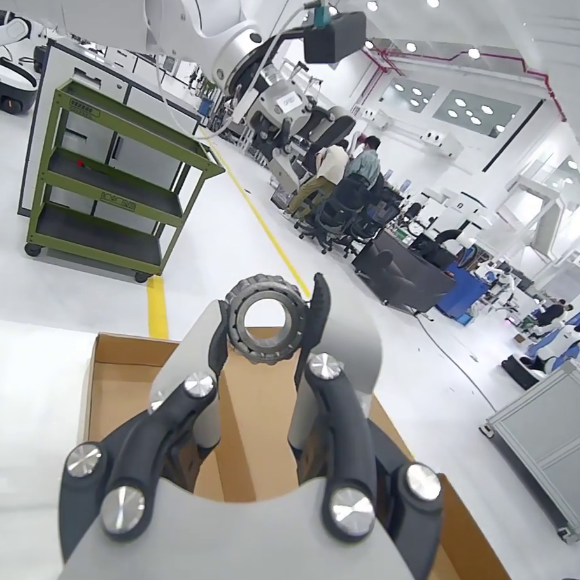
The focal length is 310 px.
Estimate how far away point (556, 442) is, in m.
1.867
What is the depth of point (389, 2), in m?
4.770
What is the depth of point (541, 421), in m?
1.947
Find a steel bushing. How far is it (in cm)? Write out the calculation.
Position in the image: (263, 286)
Edge pixels: (260, 362), (269, 275)
Span in pixels = sqrt((269 - 260)**2 + (362 - 275)**2) = 87 px
Real span ~ 3.5 cm
Distance from the camera = focal length * real span / span in pixels = 310 * 3.5 / 87 = 12.5 cm
